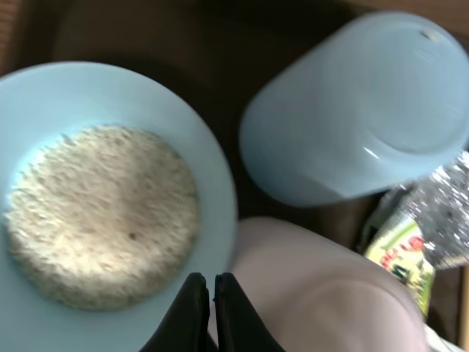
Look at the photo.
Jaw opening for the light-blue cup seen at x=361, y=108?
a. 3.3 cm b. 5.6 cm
b
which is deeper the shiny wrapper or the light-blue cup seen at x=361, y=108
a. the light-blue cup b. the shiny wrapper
b
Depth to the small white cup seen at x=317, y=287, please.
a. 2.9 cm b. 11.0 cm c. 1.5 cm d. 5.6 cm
b
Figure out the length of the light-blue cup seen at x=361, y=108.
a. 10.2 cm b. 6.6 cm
a
